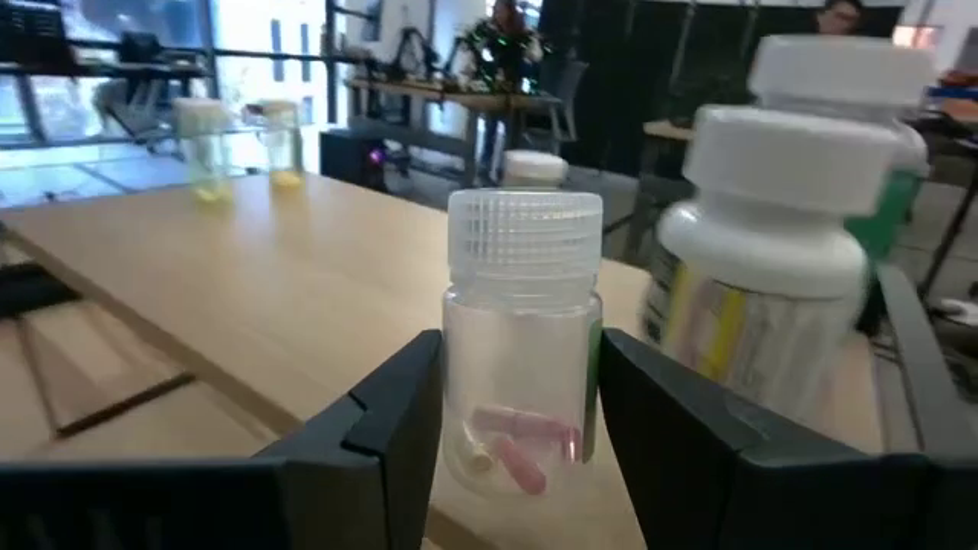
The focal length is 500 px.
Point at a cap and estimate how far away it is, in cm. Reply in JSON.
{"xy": [847, 69], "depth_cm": 14.7}
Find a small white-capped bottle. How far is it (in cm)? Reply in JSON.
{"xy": [524, 234], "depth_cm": 9.0}
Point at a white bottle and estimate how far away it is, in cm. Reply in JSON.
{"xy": [786, 168], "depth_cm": 10.8}
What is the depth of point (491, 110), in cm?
331.2
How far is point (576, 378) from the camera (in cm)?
9.6
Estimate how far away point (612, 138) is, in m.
4.42
